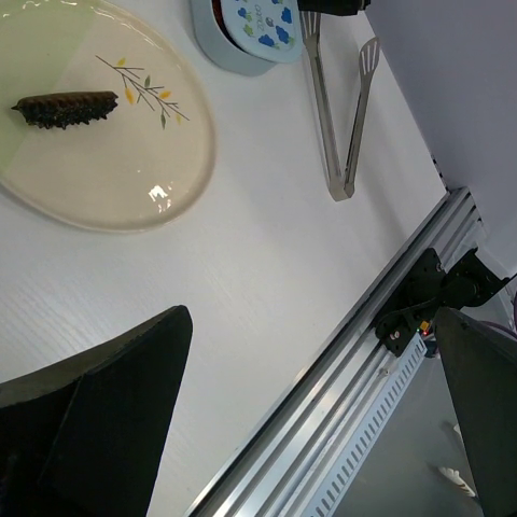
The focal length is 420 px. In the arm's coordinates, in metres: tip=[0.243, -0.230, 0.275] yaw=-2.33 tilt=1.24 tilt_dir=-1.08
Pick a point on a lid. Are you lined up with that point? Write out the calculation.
Lid: at (262, 26)
Spot straight below the gripper: (93, 342)
Gap right in the image: about 0.104 m
Gap up in the image: about 0.334 m
Image right, in the arm's axes = (cos(yaw), sin(yaw)) = (cos(-2.33), sin(-2.33)) = (-0.688, -0.725)
Image up, in the arm's axes = (-sin(yaw), cos(yaw)) = (0.725, -0.688)
Move = gap right * image right + gap up * image up = 0.104 * (-0.688, -0.725) + 0.334 * (0.725, -0.688) = (0.171, -0.305) m
Goal = tip + move = (0.243, -0.230) + (0.171, -0.305) = (0.414, -0.535) m
Distance to move = sqrt(0.171^2 + (-0.305)^2) = 0.350 m
Lined up (within 0.02 m)? 0.350 >= 0.02, so no
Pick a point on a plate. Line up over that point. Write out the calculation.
Plate: at (123, 172)
Spot straight below the gripper: (93, 342)
Gap right in the image: about 0.002 m
Gap up in the image: about 0.146 m
Image right, in the arm's axes = (cos(yaw), sin(yaw)) = (cos(-2.33), sin(-2.33)) = (-0.688, -0.725)
Image up, in the arm's axes = (-sin(yaw), cos(yaw)) = (0.725, -0.688)
Move = gap right * image right + gap up * image up = 0.002 * (-0.688, -0.725) + 0.146 * (0.725, -0.688) = (0.104, -0.102) m
Goal = tip + move = (0.243, -0.230) + (0.104, -0.102) = (0.347, -0.332) m
Distance to move = sqrt(0.104^2 + (-0.102)^2) = 0.146 m
Lined up already (within 0.02 m)? 0.146 >= 0.02, so no
